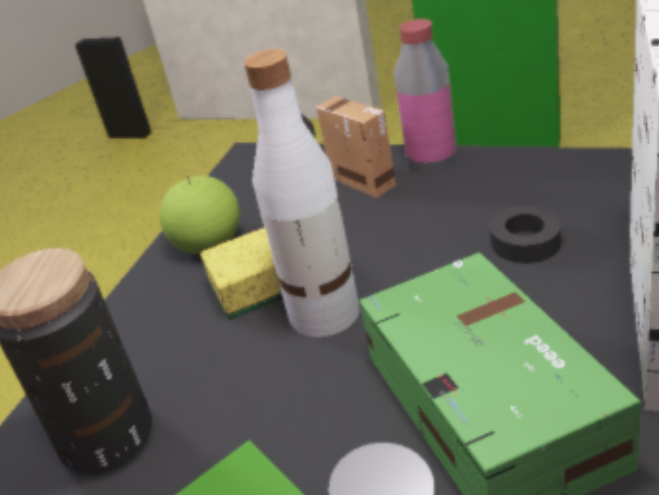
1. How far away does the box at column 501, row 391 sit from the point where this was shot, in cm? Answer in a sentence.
The distance between the lens and the box at column 501, row 391 is 47.2 cm.
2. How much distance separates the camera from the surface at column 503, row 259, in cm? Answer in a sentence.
The distance from the camera to the surface at column 503, row 259 is 66.4 cm.
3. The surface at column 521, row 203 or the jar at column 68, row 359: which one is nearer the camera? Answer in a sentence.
Of the surface at column 521, row 203 and the jar at column 68, row 359, the lower depth value goes to the jar at column 68, row 359.
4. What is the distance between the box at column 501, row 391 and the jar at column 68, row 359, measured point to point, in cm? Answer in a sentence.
A string stretched from the box at column 501, row 391 to the jar at column 68, row 359 would measure 26.8 cm.
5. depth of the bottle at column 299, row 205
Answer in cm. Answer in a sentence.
In this image, the depth of the bottle at column 299, row 205 is roughly 54.8 cm.
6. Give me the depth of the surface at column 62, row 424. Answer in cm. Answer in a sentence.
From the look of it, the surface at column 62, row 424 is 51.0 cm from the camera.
